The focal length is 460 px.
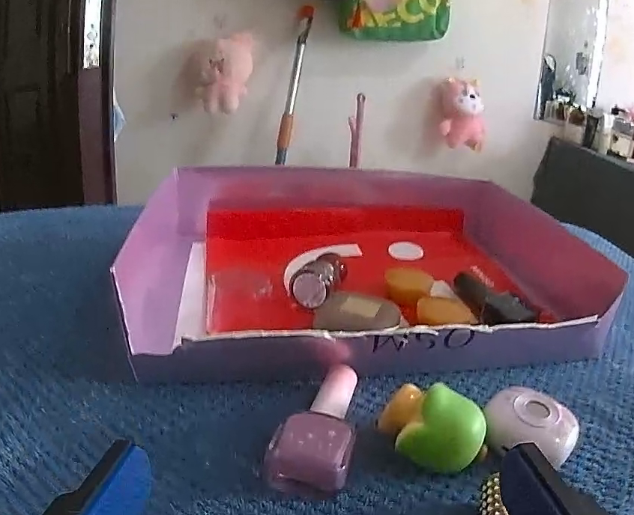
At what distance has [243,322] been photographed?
298 mm

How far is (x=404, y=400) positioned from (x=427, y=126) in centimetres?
139.4

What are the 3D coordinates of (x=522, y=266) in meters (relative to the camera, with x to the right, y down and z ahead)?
(0.185, 0.004, 0.389)

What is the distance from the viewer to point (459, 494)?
179mm

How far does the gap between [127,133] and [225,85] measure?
357mm

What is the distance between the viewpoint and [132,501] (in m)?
0.092

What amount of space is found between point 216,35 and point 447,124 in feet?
2.479

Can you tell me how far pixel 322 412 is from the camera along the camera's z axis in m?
0.201

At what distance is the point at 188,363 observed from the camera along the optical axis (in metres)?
0.224

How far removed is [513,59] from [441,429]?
1.588 meters

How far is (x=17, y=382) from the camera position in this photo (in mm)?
221

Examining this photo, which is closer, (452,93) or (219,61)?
(219,61)

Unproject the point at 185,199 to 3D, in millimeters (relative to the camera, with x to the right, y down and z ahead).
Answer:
(-121, -56, 415)

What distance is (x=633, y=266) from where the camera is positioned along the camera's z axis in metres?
0.480

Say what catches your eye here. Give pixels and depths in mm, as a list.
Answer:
- purple nail polish bottle [312, 452]: 178 mm
- red floor [264, 247]: 408 mm
- green frog toy [439, 430]: 183 mm

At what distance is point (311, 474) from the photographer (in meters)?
0.172

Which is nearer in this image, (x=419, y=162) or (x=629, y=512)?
(x=629, y=512)
